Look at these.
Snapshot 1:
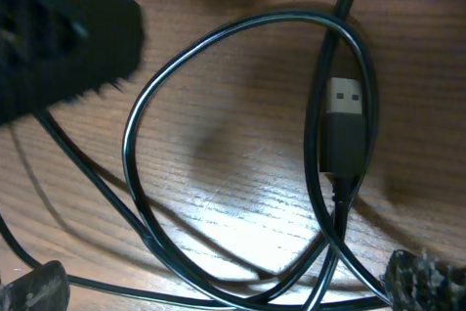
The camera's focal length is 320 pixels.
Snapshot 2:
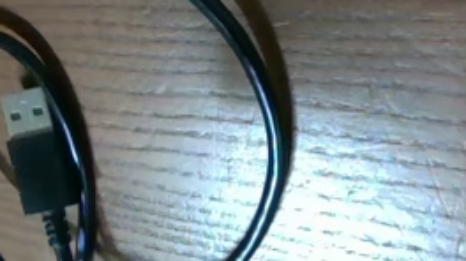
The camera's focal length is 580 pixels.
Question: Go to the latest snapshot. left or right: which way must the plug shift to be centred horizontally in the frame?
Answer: right

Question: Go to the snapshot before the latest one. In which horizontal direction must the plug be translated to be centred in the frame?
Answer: left

